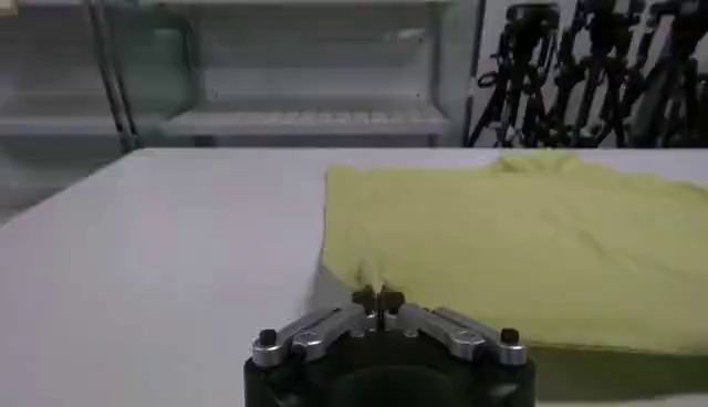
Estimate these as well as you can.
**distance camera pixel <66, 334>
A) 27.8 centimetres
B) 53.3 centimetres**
A)

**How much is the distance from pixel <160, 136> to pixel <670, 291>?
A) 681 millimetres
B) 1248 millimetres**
B)

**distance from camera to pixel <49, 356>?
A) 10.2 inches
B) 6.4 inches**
A)

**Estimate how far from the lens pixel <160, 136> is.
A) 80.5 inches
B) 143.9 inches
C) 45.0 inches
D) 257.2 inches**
C)

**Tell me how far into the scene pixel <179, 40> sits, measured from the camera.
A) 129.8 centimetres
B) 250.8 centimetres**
A)

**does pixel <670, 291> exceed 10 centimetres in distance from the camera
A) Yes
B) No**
A)

